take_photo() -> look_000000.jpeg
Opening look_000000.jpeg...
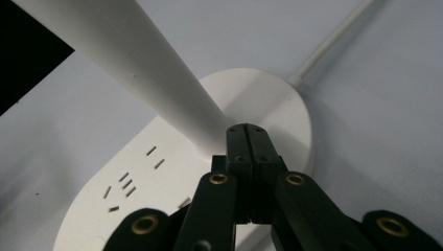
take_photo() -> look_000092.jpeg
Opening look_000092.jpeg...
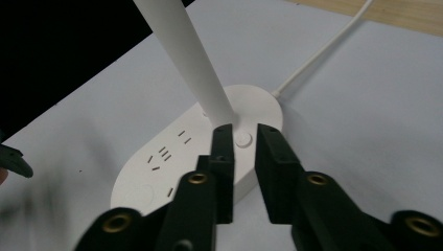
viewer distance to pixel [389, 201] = 159 mm
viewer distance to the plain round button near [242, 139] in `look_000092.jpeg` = 193 mm
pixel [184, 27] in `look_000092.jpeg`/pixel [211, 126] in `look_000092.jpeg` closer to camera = pixel [184, 27] in `look_000092.jpeg`
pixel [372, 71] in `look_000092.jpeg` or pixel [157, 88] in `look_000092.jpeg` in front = pixel [372, 71] in `look_000092.jpeg`
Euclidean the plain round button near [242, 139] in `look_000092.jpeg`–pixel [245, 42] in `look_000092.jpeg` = 183 mm
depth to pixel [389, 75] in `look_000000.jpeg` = 139 mm
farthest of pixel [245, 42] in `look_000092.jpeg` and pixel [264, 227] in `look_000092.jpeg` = pixel [245, 42] in `look_000092.jpeg`
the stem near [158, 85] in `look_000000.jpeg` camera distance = 76 mm
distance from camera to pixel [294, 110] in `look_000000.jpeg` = 120 mm
